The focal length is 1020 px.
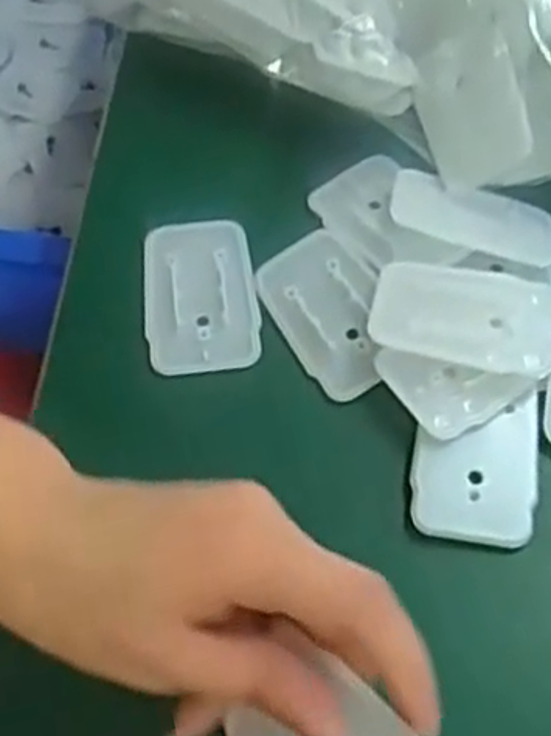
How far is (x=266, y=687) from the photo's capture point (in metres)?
0.28

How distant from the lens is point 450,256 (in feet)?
1.32

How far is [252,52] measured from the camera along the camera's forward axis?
0.43m

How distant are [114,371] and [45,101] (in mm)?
397

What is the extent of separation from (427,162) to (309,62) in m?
0.07

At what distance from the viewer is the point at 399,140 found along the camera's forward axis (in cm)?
42.9

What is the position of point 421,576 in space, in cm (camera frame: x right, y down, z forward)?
(5.2, 7.4, 37.3)

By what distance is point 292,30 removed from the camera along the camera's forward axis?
42.6cm

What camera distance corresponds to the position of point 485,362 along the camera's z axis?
37.9cm

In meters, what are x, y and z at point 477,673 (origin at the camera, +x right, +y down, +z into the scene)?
(0.070, 0.105, 0.363)

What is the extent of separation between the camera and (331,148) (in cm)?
43.3

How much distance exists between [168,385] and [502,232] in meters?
0.15

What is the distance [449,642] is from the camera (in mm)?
366

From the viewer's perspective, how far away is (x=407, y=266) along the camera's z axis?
40.1 cm

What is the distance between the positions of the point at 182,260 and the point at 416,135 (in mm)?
113

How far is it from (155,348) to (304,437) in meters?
0.07

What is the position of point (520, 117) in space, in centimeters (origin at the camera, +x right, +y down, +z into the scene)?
(9.7, -10.0, 40.3)

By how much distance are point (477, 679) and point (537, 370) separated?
11.2 cm
